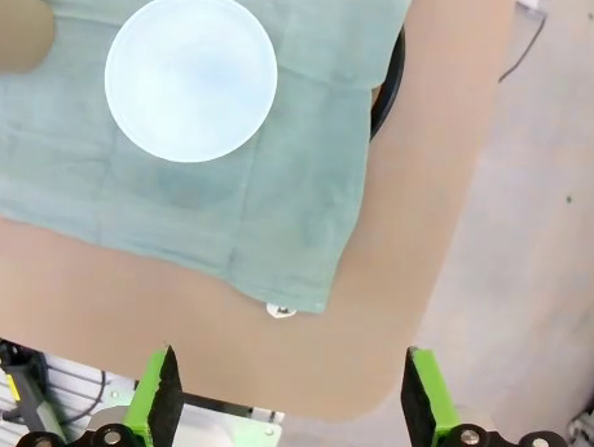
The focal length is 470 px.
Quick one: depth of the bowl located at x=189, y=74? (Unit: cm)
29.1 cm
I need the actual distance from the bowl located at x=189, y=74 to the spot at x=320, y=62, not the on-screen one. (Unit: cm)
10.2 cm
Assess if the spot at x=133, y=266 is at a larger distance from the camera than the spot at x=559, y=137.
No
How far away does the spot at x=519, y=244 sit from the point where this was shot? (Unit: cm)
136.0 cm
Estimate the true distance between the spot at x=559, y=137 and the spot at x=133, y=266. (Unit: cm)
134.8 cm
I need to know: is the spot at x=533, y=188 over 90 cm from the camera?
Yes
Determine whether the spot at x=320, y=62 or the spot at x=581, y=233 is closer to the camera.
The spot at x=320, y=62
